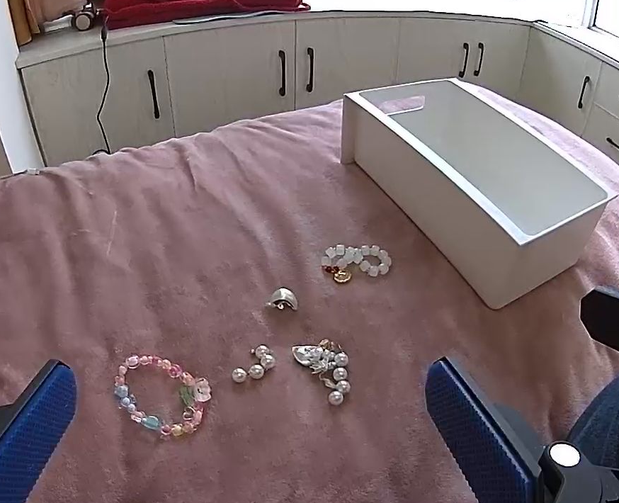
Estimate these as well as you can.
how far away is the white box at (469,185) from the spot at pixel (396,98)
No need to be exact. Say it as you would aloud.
Twenty-two centimetres

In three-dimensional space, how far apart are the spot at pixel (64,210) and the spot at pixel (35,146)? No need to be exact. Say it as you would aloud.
Fifty-seven centimetres

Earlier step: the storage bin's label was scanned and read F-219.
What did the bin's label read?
The bin's label read F-219.

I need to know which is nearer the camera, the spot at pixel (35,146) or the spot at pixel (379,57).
The spot at pixel (35,146)

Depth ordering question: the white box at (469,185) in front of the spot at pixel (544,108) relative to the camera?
Yes

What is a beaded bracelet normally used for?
It is worn around the wrist as jewellery.

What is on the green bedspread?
The bedspread is pink, not green; it has jewellery and a bin on it.

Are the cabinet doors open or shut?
They are shut.

